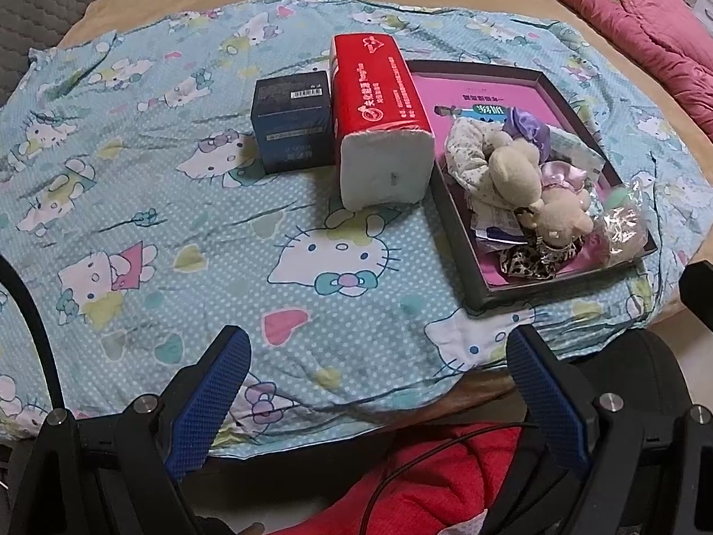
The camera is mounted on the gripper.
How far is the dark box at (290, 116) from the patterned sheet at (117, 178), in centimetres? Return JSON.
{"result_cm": 21.3}
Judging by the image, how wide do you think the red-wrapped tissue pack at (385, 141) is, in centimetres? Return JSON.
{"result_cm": 7.1}
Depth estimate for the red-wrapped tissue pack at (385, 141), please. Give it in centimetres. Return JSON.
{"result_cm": 26.2}
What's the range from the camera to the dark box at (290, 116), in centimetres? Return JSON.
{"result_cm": 29.9}
